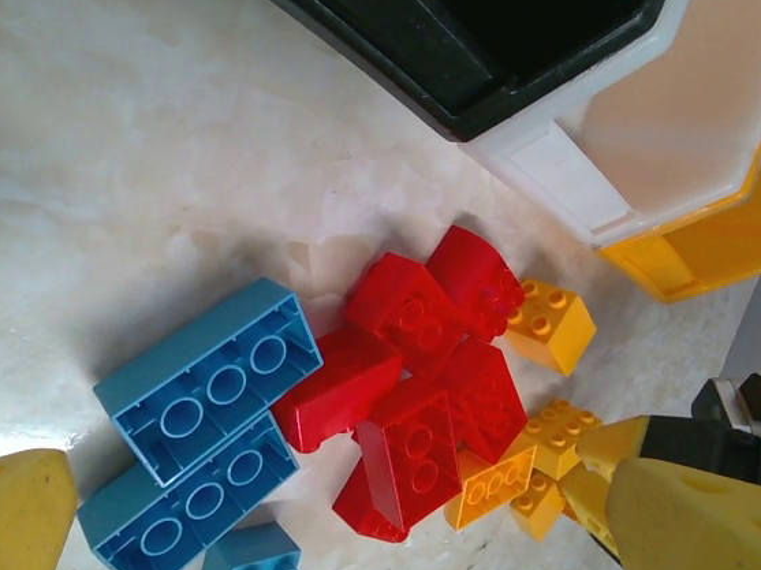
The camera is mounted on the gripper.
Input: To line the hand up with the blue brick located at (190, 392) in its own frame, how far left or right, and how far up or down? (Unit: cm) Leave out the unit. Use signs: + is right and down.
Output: (-4.5, 2.7)
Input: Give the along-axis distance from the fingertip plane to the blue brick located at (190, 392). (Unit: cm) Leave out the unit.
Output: 6.0
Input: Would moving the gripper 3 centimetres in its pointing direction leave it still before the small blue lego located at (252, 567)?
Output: yep
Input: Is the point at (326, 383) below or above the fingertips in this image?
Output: above
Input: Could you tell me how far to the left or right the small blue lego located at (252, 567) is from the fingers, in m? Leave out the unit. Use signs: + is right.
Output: -0.033
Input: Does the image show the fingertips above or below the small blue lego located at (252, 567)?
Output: above
